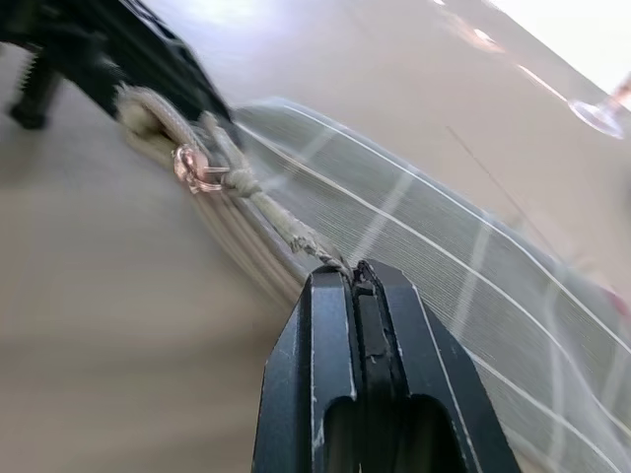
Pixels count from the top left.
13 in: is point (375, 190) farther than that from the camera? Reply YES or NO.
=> NO.
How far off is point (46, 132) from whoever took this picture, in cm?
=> Approx. 16.5 cm.
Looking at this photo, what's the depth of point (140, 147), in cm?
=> Approx. 12.5 cm.
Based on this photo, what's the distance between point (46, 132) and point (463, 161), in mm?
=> Approx. 246 mm.
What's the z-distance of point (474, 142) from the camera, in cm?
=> Approx. 29.9 cm.
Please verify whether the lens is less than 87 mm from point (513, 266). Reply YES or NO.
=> NO.
